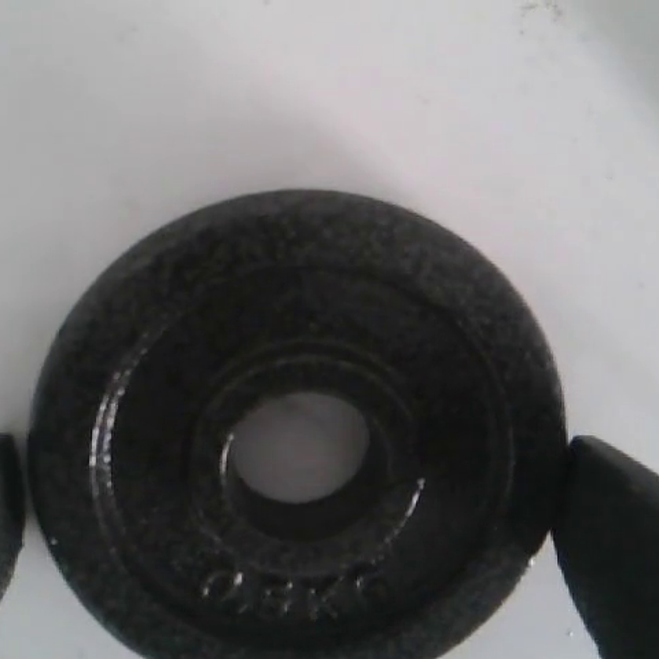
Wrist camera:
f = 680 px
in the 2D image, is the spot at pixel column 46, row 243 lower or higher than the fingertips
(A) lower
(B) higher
B

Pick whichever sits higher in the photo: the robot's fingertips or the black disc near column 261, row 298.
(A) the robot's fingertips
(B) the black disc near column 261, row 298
B

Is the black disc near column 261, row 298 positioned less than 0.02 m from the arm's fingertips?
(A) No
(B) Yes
A

